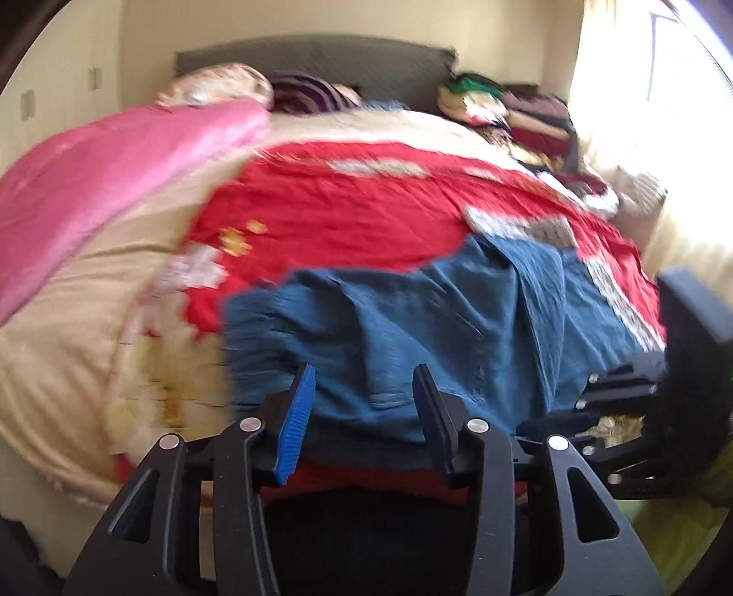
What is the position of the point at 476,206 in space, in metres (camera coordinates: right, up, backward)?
(0.193, 0.166, -0.439)

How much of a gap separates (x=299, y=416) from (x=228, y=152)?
807 mm

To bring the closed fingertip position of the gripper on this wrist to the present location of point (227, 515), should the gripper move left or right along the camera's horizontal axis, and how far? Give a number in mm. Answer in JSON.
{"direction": "left", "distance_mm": 28}

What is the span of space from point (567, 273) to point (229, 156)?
2.630 feet

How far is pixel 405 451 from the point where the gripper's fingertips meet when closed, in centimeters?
5.6

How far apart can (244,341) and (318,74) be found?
7.046ft

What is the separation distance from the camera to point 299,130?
883mm

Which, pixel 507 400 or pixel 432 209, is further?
pixel 432 209

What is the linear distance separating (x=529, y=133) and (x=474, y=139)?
709mm

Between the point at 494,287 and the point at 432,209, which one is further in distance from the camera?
the point at 432,209

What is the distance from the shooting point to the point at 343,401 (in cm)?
14.5

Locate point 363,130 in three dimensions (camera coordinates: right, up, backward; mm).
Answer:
(-6, 651, -927)

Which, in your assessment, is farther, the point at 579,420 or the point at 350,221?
the point at 350,221

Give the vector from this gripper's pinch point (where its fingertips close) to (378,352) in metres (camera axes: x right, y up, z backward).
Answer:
(0.008, 0.005, -0.035)

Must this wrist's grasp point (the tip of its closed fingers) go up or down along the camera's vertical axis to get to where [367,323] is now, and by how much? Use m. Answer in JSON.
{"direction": "up", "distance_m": 0.022}

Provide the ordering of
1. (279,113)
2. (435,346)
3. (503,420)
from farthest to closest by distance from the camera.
(279,113), (435,346), (503,420)

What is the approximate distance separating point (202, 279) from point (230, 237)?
0.286 ft

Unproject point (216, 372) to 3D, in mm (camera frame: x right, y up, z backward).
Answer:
(-106, -50, -177)

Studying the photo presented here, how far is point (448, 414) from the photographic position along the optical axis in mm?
80

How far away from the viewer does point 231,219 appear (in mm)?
323

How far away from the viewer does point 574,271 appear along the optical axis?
0.317 metres

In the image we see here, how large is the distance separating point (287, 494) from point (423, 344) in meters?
0.146

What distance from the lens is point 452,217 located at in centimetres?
38.9

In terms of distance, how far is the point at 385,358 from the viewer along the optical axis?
166 mm

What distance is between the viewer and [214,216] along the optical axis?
0.320 metres

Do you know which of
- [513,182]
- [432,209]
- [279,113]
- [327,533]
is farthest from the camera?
[279,113]

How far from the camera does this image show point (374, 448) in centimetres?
14.3
